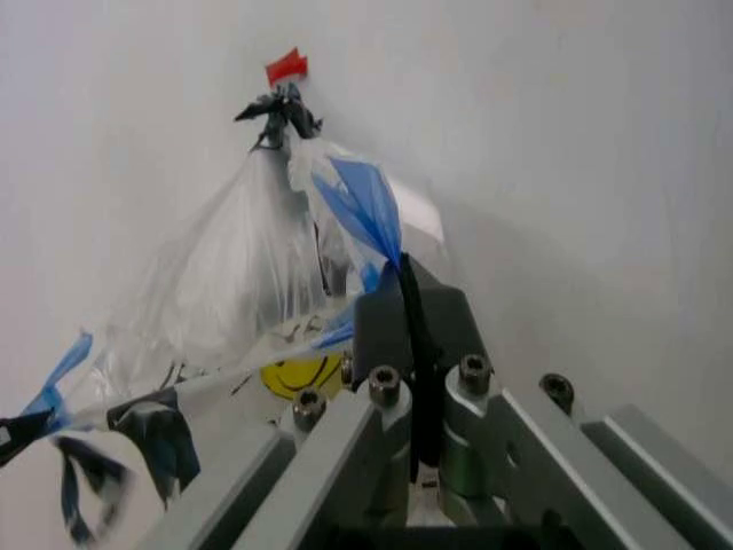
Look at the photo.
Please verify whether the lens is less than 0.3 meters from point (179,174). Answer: No.
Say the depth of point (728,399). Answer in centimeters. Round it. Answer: 39
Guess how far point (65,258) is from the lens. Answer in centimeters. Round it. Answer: 61
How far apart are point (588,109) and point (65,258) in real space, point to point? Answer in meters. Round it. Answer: 0.78
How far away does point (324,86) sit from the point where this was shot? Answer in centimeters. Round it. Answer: 48
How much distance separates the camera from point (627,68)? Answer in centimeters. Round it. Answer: 40
